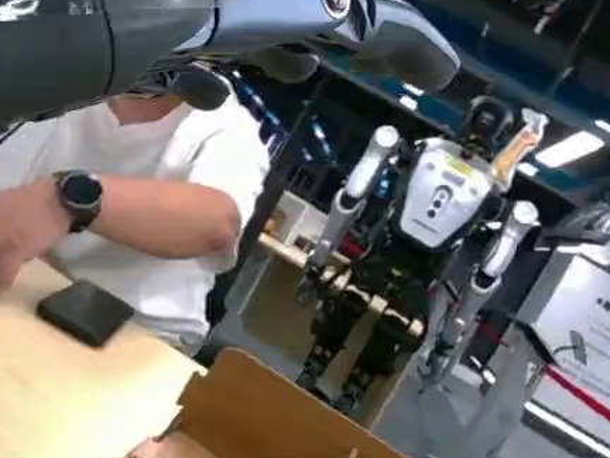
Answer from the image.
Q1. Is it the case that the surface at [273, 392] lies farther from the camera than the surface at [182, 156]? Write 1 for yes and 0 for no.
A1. 0

